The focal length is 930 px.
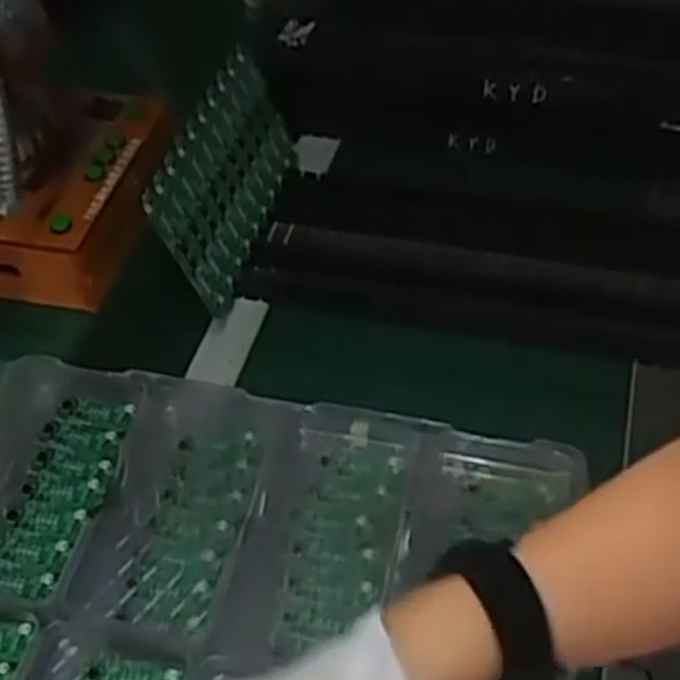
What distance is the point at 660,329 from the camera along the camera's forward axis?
751 millimetres

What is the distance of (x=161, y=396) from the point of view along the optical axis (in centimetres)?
64.4

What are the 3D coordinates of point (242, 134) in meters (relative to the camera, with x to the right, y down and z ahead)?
(-0.084, -0.174, 0.813)

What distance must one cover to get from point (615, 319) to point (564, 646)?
0.444 metres

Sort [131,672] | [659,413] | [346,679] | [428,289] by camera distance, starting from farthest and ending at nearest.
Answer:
[428,289], [659,413], [131,672], [346,679]

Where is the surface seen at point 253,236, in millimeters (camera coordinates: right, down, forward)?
(-74, -87, 806)

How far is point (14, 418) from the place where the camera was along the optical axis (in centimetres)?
63.9

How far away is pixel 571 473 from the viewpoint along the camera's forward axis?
59.3 cm

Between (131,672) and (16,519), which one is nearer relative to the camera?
(131,672)

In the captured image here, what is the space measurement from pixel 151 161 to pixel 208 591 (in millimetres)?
467

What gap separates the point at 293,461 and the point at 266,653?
143 mm

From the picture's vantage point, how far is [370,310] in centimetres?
79.0

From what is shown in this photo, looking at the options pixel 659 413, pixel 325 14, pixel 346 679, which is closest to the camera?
pixel 346 679

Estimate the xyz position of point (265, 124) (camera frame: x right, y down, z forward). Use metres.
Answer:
(-0.067, -0.191, 0.850)

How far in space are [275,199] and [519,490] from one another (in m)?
0.376

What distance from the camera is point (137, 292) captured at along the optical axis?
1033 millimetres

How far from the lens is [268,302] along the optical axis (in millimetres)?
793

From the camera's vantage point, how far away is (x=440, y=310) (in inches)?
30.65

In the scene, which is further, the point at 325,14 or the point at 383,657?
the point at 325,14

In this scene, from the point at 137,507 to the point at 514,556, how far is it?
305mm

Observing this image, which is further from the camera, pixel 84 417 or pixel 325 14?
pixel 325 14

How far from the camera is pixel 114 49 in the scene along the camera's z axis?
1493 millimetres

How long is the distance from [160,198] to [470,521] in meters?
0.326
